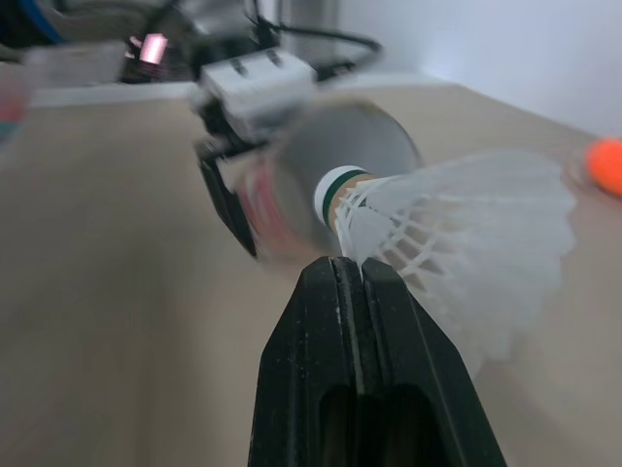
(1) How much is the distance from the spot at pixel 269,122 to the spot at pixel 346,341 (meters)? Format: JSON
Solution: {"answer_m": 0.157}
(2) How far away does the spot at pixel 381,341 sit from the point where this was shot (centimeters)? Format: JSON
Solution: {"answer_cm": 6.2}
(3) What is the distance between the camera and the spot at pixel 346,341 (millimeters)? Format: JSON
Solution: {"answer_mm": 63}
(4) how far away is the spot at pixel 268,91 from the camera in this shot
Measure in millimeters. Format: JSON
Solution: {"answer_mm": 188}
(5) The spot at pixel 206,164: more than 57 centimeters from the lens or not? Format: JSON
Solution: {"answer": false}
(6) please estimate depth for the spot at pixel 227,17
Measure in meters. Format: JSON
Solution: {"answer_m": 0.239}
